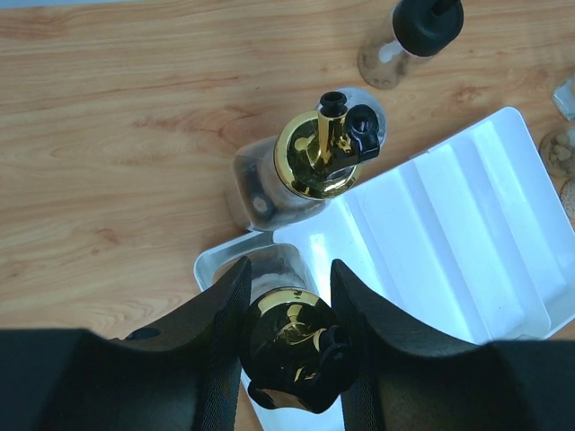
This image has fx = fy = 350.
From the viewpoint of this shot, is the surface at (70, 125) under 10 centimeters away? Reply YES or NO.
NO

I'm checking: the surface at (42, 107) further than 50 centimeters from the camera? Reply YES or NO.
NO

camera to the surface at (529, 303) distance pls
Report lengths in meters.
0.456 meters

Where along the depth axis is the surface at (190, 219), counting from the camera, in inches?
14.7 inches

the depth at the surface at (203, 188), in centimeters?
37.8 centimeters

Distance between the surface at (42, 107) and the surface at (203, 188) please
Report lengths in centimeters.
17.6 centimeters

